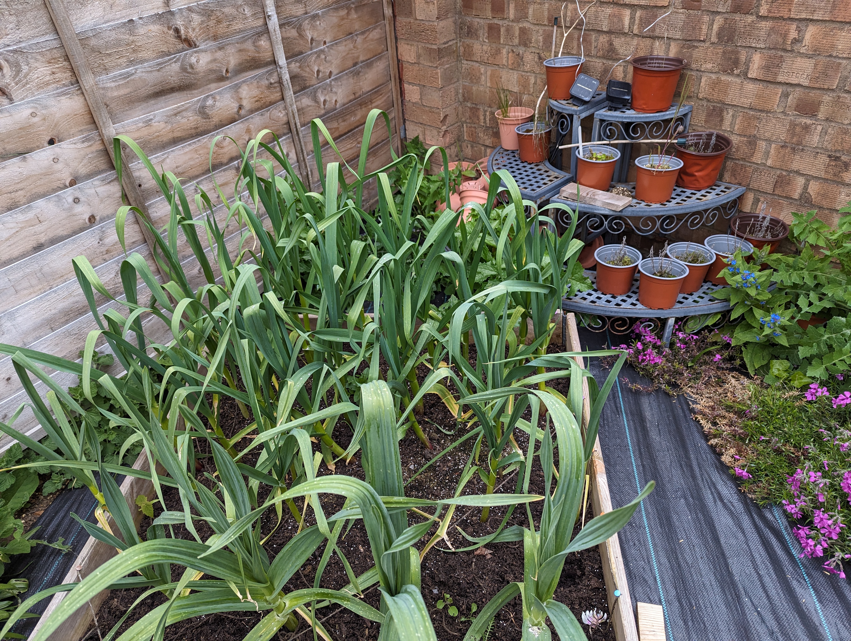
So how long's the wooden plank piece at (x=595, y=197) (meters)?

Somewhere around 0.2 metres.

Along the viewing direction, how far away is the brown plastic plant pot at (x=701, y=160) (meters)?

The camera is 1.8 metres from the brown plastic plant pot at (x=701, y=160).

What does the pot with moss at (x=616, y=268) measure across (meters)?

I'd put it at 0.1 metres.

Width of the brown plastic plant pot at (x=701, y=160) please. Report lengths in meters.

I'd say 0.2 metres.

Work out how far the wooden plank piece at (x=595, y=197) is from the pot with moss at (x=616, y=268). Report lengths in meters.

I get 0.2 metres.

